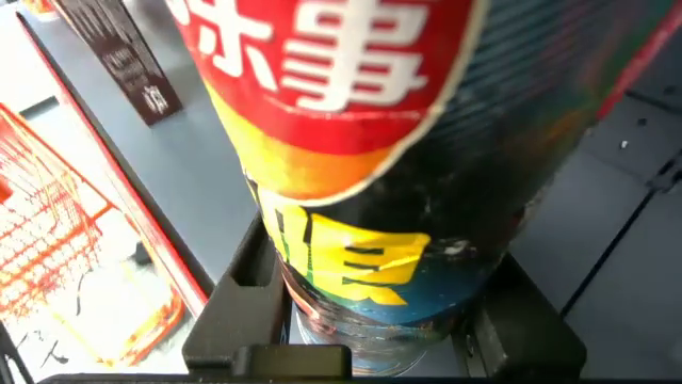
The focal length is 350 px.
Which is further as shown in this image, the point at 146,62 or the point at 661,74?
the point at 146,62

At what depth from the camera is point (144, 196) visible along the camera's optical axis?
351 mm

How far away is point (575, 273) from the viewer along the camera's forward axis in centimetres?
25.4

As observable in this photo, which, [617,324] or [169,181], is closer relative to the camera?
[617,324]

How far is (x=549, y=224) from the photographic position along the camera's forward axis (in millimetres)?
280

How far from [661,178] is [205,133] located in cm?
42.4

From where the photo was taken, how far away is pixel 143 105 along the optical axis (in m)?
0.354

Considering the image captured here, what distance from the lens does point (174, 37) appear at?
1.517ft

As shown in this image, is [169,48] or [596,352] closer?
[596,352]

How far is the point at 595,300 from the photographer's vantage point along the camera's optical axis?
9.50 inches

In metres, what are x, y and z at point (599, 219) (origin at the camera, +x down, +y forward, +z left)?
(0.022, 0.278, -0.207)

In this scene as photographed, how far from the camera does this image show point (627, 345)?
223 mm

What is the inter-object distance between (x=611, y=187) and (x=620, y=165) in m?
0.020

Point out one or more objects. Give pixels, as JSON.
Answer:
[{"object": "red wire cart", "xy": [64, 245]}]

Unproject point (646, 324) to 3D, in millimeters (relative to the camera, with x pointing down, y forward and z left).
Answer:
(88, 229, -201)

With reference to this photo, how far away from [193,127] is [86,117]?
13.2cm

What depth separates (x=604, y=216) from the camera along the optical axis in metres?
0.279

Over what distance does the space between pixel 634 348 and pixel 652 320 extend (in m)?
0.026
